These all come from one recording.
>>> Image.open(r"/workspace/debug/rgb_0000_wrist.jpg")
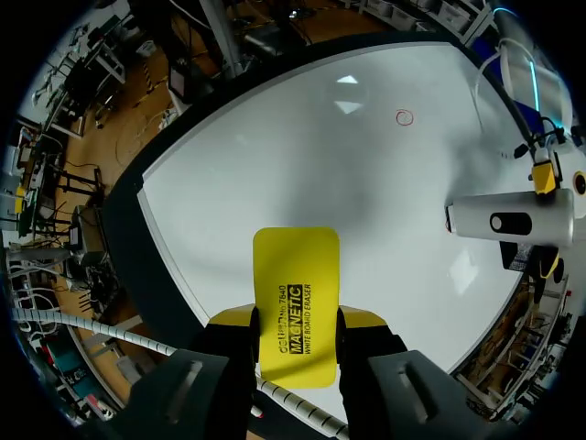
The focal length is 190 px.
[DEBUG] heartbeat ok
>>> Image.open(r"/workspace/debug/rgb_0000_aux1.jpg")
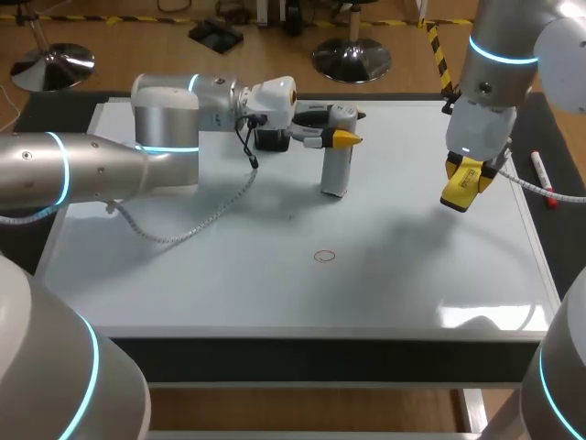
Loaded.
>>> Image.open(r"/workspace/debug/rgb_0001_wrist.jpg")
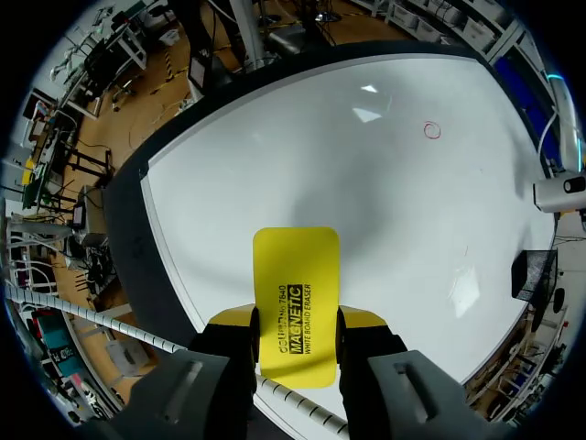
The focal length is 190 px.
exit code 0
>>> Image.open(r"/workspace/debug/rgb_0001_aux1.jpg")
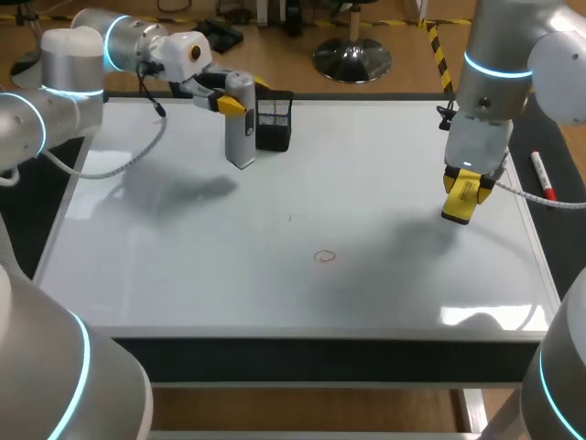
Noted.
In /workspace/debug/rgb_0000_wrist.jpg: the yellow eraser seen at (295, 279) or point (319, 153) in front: the yellow eraser seen at (295, 279)
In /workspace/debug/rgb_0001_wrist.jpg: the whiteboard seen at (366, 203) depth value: 19 centimetres
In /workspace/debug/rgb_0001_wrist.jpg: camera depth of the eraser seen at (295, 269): 9 centimetres
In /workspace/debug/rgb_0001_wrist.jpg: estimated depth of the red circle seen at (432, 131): 19 centimetres
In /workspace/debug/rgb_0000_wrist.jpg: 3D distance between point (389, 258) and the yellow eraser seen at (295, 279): 16 centimetres
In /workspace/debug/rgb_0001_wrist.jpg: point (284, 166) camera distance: 20 centimetres
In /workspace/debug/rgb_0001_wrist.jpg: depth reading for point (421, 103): 20 centimetres
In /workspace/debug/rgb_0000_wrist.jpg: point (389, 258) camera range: 21 centimetres
